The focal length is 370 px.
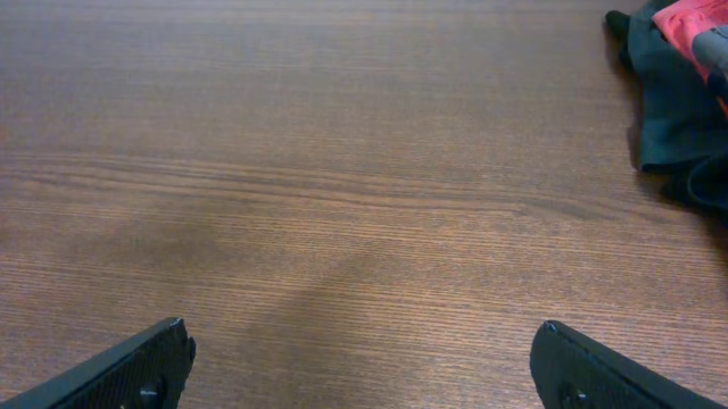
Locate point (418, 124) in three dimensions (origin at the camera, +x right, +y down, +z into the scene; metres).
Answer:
(0.050, -0.069, 0.324)

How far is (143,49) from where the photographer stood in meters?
0.418

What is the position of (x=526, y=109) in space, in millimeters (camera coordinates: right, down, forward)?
(151, -86, 335)

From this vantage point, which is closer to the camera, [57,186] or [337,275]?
[337,275]

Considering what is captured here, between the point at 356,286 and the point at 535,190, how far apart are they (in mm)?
153

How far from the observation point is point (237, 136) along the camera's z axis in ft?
1.047

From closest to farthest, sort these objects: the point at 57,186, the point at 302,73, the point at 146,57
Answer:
the point at 57,186 → the point at 302,73 → the point at 146,57

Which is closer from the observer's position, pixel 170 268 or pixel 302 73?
pixel 170 268

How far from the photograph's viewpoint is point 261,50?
41.0cm

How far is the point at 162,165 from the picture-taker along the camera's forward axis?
11.81 inches

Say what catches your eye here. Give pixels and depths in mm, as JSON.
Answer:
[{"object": "dark garment", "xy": [667, 102], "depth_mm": 312}]

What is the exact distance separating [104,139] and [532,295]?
0.363 m

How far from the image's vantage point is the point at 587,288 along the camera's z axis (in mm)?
225

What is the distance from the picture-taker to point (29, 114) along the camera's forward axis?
0.347 meters

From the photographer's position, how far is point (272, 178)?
0.287 metres

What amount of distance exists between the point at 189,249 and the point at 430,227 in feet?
0.541

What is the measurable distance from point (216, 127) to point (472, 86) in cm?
24.3

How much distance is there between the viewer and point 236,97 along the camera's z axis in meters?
0.356
